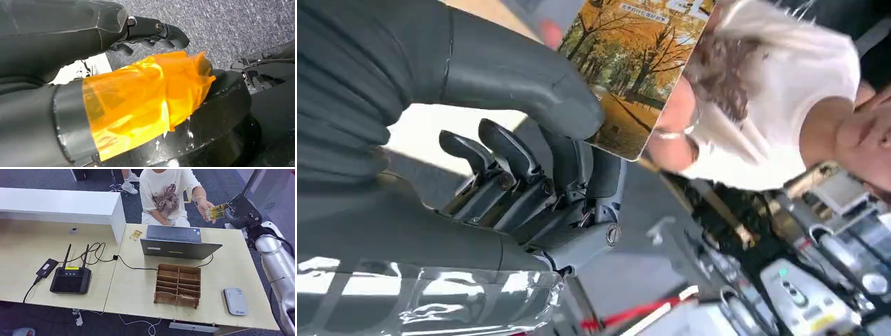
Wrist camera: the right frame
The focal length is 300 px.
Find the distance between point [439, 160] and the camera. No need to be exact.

About 0.53 metres.

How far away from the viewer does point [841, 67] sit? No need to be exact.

About 0.55 metres.

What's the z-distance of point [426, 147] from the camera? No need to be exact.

About 0.50 metres.

